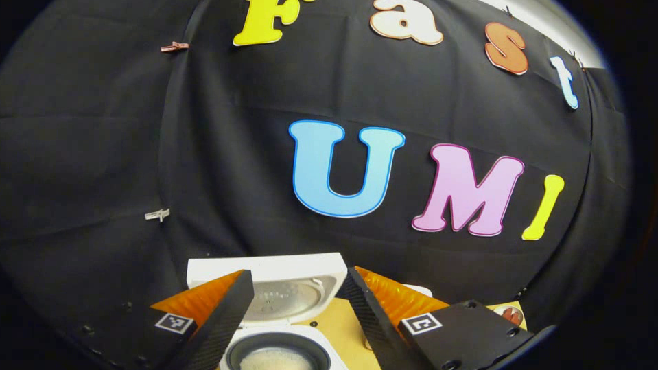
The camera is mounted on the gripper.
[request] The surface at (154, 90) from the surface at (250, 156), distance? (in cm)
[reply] 48.3 centimetres
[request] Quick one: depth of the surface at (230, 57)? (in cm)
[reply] Estimated at 60.4 centimetres.
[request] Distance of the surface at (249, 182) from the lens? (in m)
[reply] I'd say 0.685 metres.
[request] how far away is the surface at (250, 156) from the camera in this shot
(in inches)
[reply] The camera is 26.7 inches from the surface at (250, 156).
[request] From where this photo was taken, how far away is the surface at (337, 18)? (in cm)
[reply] Looks like 52.0 centimetres.
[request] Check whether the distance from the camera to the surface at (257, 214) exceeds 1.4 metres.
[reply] No
